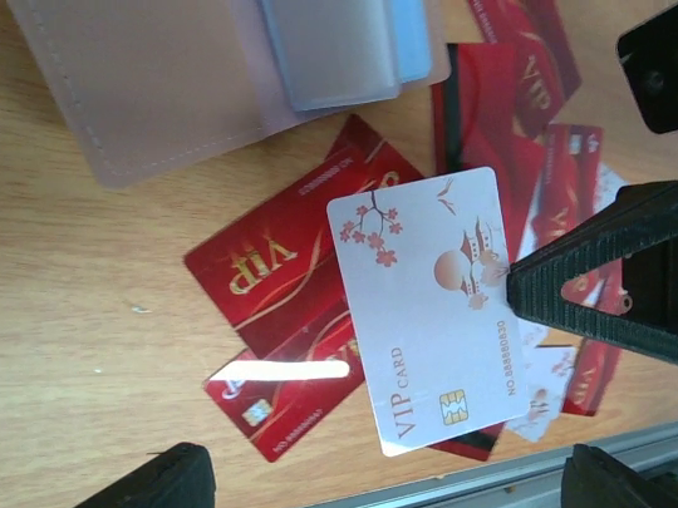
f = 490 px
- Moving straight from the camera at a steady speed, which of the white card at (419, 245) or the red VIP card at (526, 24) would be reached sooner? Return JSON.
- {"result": "the white card"}
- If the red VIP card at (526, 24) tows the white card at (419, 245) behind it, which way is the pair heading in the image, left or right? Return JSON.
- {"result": "right"}
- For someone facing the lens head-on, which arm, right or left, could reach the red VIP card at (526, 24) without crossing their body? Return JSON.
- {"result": "left"}
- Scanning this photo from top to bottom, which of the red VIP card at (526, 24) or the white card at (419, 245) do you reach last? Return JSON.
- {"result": "the white card"}
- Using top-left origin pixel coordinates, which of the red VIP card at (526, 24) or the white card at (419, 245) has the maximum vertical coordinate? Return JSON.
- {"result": "the white card"}
